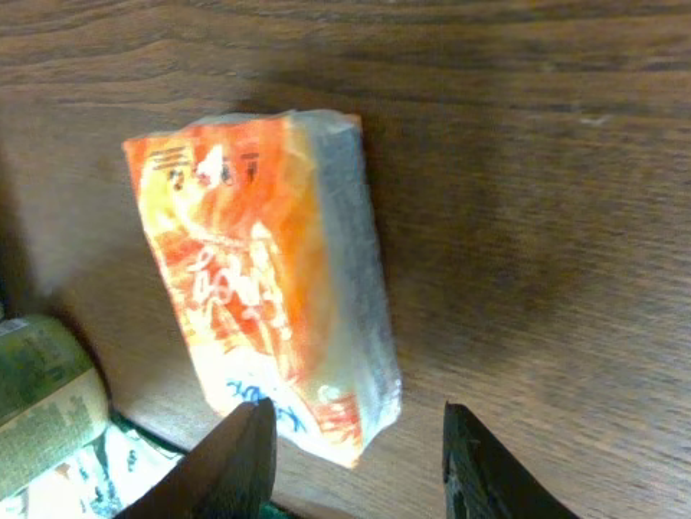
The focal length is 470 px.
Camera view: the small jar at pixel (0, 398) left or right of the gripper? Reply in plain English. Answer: The small jar at pixel (0, 398) lies to the gripper's left.
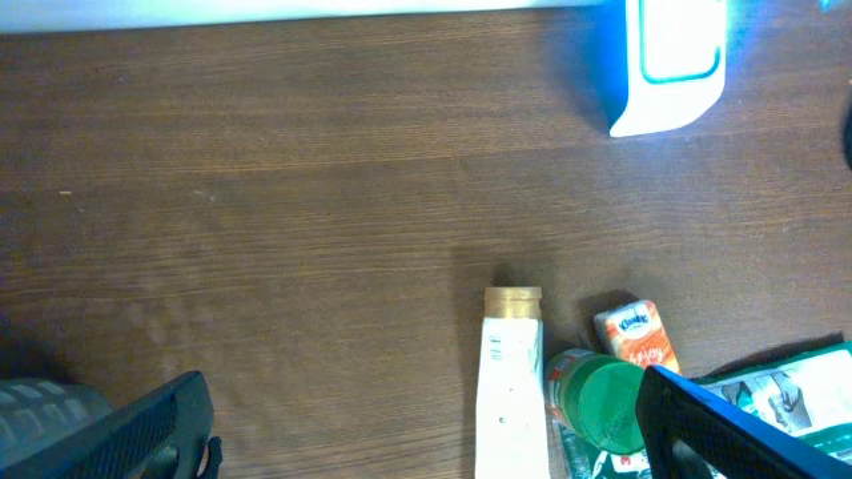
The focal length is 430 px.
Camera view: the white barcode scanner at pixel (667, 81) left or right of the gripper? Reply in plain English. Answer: The white barcode scanner at pixel (667, 81) lies to the gripper's right.
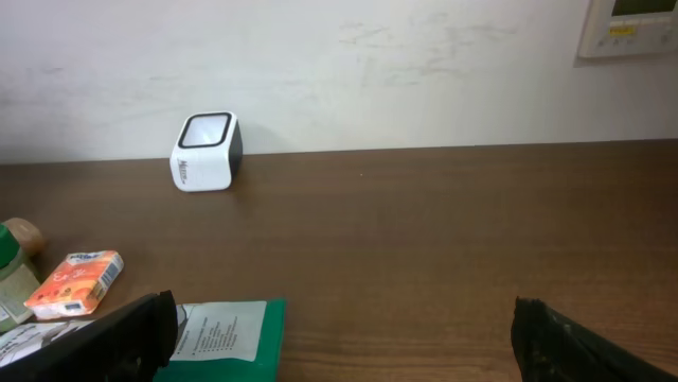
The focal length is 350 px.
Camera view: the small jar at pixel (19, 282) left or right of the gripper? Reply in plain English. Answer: The small jar at pixel (19, 282) lies to the gripper's left.
